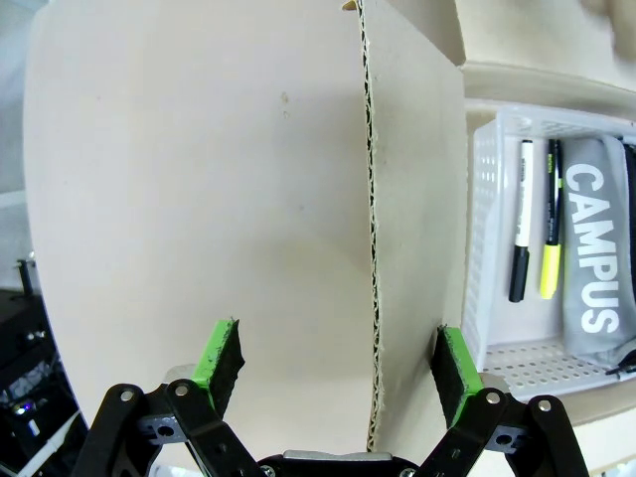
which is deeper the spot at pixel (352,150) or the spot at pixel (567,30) the spot at pixel (352,150)
